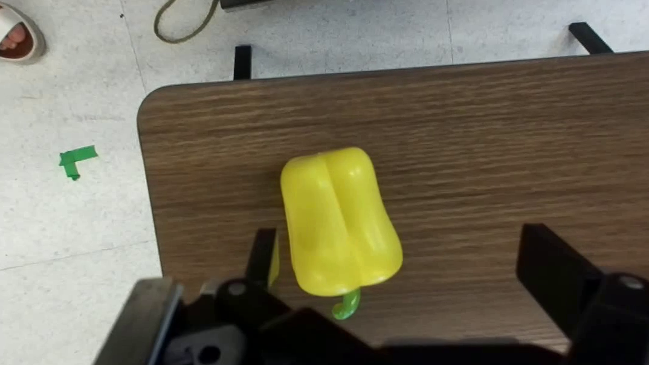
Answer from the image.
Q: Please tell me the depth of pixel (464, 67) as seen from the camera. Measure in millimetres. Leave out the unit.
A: 221
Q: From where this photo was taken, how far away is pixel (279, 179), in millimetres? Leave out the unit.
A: 229
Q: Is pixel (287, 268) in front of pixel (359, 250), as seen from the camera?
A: no
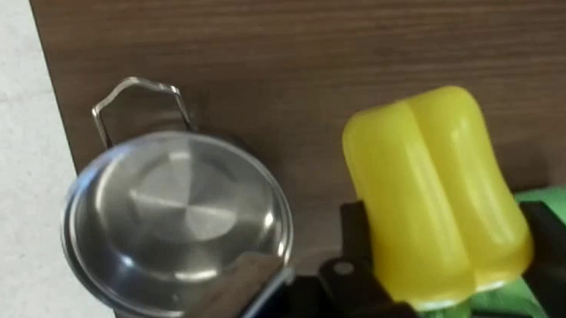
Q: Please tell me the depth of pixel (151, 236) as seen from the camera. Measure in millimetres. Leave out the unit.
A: 303
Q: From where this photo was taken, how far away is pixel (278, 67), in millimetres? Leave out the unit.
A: 279
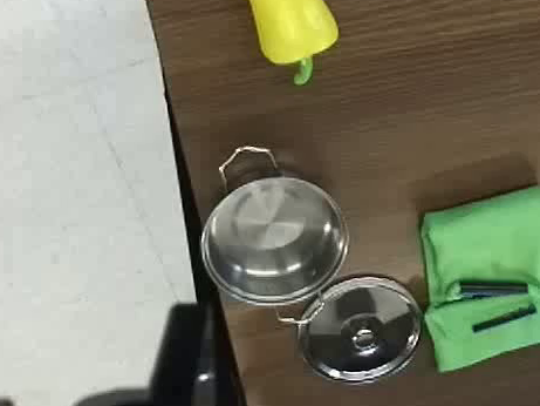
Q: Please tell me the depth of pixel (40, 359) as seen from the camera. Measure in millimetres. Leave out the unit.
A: 1572
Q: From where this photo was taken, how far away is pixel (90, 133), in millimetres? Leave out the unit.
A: 1374
